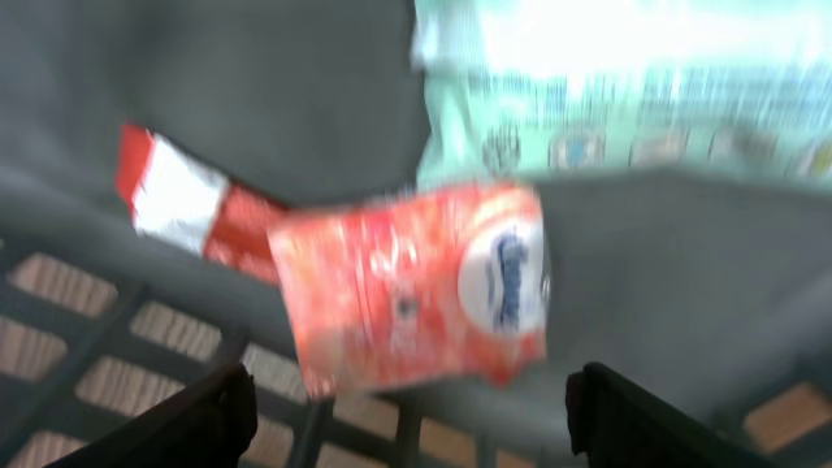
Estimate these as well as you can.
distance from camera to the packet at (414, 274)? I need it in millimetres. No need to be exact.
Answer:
114 mm
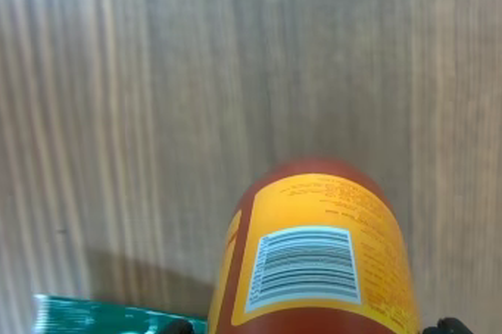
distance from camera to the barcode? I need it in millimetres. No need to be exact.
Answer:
89 mm
